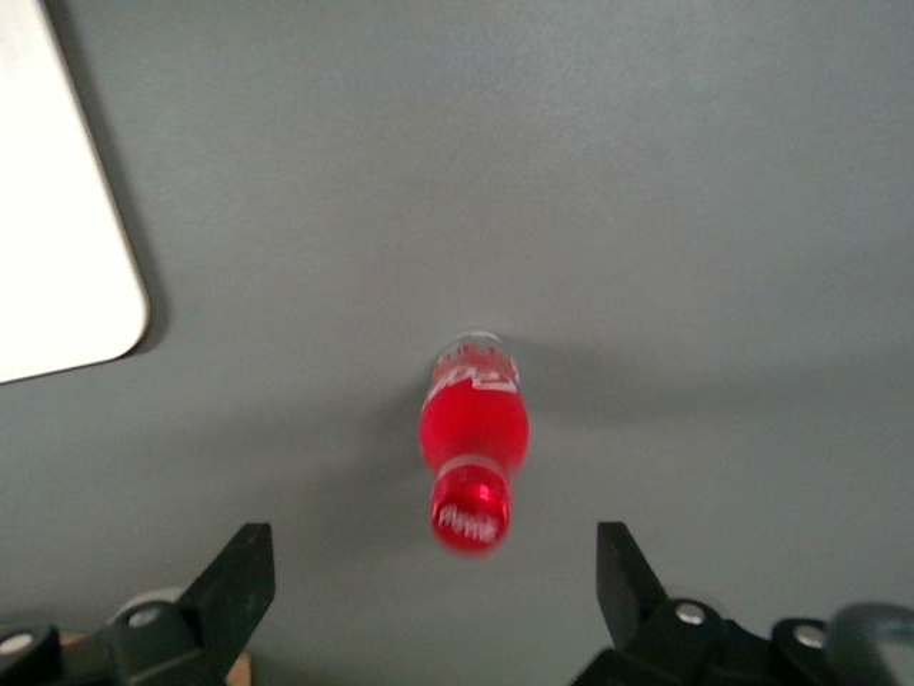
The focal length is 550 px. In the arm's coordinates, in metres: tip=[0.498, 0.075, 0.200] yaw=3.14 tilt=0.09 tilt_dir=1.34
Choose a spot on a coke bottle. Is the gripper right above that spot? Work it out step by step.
Coke bottle: pixel (474, 429)
Going straight down, the gripper lands at: (434, 499)
Gap right in the image: about 0.013 m
Gap up in the image: about 0.007 m
Image right, in the arm's axes = (cos(yaw), sin(yaw)) = (cos(3.14), sin(3.14)) = (-1.000, 0.002)
Image up, in the arm's axes = (-sin(yaw), cos(yaw)) = (-0.002, -1.000)
Move = gap right * image right + gap up * image up = 0.013 * (-1.000, 0.002) + 0.007 * (-0.002, -1.000) = (-0.013, -0.007) m
Target = tip + move = (0.498, 0.075) + (-0.013, -0.007) = (0.485, 0.068) m
Length of the move = sqrt((-0.013)^2 + (-0.007)^2) = 0.015 m
Lined up (within 0.02 m)? 0.015 < 0.02, so yes
